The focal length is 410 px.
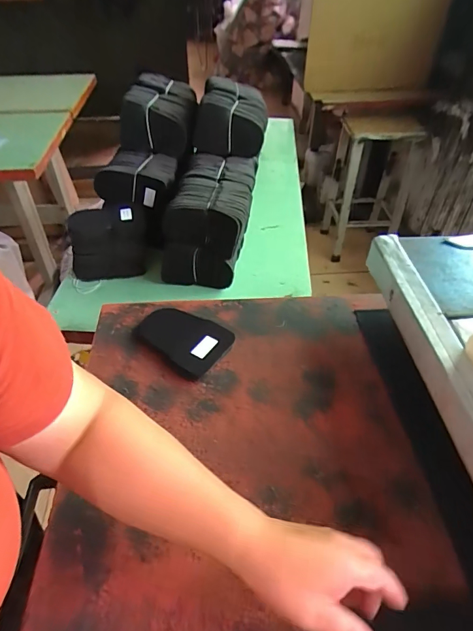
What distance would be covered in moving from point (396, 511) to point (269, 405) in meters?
0.194

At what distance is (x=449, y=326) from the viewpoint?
489 mm

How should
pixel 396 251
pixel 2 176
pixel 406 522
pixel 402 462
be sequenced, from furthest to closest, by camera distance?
1. pixel 2 176
2. pixel 396 251
3. pixel 402 462
4. pixel 406 522

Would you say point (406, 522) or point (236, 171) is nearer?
point (406, 522)

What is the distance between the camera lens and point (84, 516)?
44.8 centimetres

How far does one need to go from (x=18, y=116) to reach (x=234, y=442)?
158.2cm

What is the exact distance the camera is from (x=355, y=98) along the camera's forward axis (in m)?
1.879

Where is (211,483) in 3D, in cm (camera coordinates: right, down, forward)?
(-2.3, 15.2, 36.6)

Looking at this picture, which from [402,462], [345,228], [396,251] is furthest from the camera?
[345,228]

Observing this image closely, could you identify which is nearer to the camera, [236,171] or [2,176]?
[236,171]

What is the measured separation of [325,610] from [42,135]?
1615mm

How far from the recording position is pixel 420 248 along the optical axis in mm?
607

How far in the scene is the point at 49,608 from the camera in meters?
0.392

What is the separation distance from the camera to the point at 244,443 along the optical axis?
51.8 centimetres

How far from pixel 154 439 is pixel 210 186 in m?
0.539

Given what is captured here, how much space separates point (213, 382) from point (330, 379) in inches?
6.64

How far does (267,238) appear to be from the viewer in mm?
993

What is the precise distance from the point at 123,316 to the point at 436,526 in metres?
0.519

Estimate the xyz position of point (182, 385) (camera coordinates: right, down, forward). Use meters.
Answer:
(-0.077, 0.099, 0.576)

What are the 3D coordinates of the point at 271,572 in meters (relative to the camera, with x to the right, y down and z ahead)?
(0.028, 0.205, 0.323)

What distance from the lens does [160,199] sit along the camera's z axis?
0.813 meters

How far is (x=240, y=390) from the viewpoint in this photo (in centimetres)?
57.4

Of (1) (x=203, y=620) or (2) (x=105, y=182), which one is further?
(2) (x=105, y=182)
